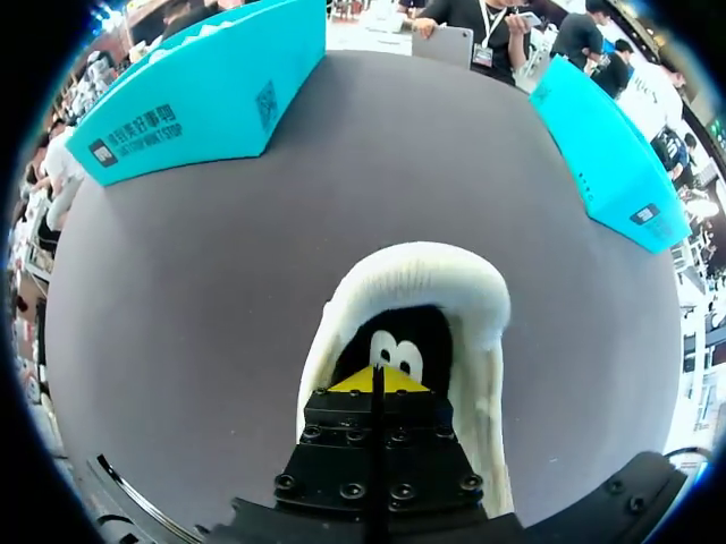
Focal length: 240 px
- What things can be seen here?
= There is a grey table, two teal boxes, a soft white item with a black inside and cartoon eyes, a black gripper, and several people in the background.
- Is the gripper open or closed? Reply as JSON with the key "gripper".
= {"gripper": "closed"}
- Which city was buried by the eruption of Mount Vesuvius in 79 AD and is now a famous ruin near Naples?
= The city was Pompeii.
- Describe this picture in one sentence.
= A wide-angle view looks past a black gripper at a soft white item with a black inside and cartoon eyes on a grey table, with two teal boxes near the edge and people in the background.
- Please determine whether point (266, 264) is closer to the camera than point (500, 154).
= Yep.
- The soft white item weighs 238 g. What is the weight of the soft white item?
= The soft white item weighs 238 g.
- Which is nearer to us in this shot, point (560, 239) or the point at pixel (397, 346)?
= point at pixel (397, 346)
